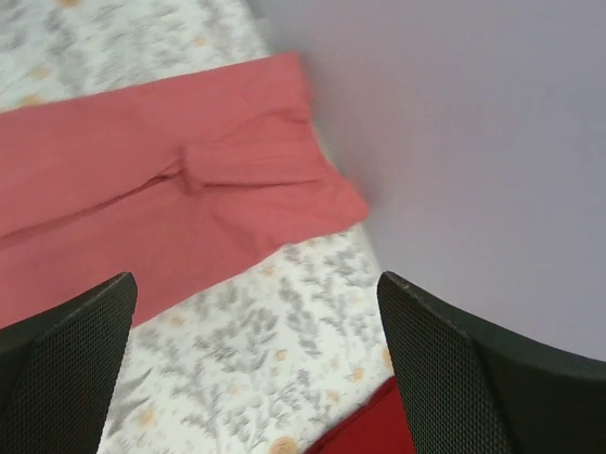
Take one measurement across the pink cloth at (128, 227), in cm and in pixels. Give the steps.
True span ≈ 24.8 cm
Endpoints: (100, 94), (147, 318)
Span in the image = √((147 − 100)² + (318 − 94)²) = 229 px
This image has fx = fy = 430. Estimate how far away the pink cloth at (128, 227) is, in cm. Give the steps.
Depth = focal length × true span / span in the image = 430 × 24.8 / 229 = 46.6 cm
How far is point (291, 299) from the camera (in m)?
0.52
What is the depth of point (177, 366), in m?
0.44
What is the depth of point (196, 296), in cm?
46.7
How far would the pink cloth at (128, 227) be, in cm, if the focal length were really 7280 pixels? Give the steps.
Depth = focal length × true span / span in the image = 7280 × 24.8 / 229 = 788.4 cm
